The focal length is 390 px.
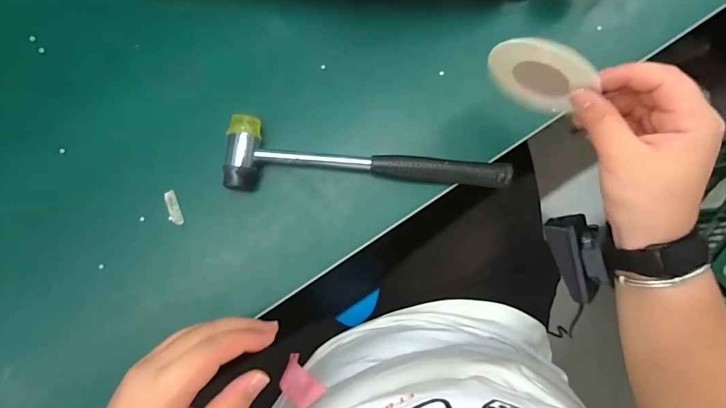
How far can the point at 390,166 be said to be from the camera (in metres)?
0.36

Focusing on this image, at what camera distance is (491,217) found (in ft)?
1.60

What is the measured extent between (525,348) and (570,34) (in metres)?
0.35

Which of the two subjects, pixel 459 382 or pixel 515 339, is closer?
pixel 459 382

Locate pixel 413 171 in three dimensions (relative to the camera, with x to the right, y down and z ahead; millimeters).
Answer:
(48, -31, 367)

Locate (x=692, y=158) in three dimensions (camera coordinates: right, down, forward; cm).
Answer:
(21.7, -3.0, 25.6)

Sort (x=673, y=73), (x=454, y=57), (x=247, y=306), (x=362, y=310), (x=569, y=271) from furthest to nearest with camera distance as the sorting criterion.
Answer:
(x=362, y=310)
(x=454, y=57)
(x=247, y=306)
(x=569, y=271)
(x=673, y=73)

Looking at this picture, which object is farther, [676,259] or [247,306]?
[247,306]

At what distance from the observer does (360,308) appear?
0.62 meters

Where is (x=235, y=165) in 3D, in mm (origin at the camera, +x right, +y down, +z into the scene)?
(-116, -35, 355)

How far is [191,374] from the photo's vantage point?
0.797ft

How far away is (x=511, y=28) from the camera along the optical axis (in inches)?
16.00

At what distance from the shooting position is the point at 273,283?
0.38 m

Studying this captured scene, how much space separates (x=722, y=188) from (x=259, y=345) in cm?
101.3

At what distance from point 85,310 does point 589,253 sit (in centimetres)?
69.1

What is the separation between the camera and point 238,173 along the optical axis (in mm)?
358

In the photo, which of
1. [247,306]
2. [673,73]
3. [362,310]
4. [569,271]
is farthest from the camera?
[362,310]

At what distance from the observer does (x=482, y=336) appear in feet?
1.47

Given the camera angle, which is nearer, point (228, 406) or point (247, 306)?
point (228, 406)

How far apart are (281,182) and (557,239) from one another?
254 mm

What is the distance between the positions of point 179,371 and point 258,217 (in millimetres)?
169

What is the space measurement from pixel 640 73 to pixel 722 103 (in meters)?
1.07

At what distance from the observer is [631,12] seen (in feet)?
1.29
